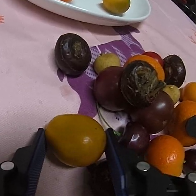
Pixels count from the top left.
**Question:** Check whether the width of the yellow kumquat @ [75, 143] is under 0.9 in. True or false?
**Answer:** false

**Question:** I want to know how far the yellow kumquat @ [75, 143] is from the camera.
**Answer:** roughly 0.100 m

